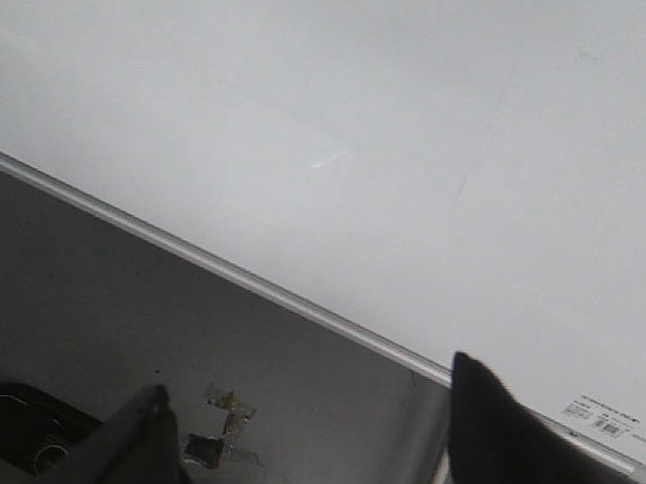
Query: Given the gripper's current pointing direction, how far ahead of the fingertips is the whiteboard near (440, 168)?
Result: About 26.4 centimeters, forward only.
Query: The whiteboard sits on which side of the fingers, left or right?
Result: Should be right.
